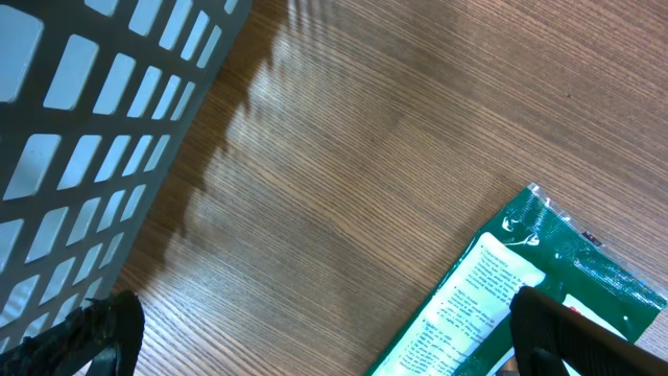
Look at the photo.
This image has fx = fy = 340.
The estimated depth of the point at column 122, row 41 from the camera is fourteen centimetres.
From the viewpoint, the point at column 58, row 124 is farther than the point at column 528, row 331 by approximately five centimetres.
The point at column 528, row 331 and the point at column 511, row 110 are twenty centimetres apart.
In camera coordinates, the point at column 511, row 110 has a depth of twenty-four centimetres.
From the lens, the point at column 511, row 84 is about twenty-four centimetres away.
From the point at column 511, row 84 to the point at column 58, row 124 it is twenty-seven centimetres.
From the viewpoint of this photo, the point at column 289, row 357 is twenty-eight centimetres away.
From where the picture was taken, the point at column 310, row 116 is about twenty-six centimetres away.
